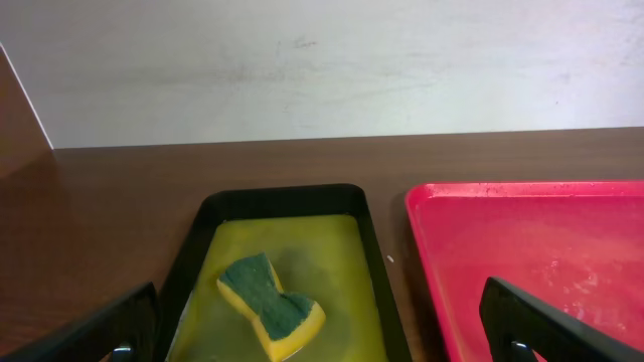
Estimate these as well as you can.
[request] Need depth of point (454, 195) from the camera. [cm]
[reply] 42.6 cm
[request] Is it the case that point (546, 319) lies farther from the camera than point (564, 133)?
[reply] nope
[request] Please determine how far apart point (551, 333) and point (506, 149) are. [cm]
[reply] 55.1 cm
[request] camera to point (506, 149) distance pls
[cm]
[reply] 54.5 cm
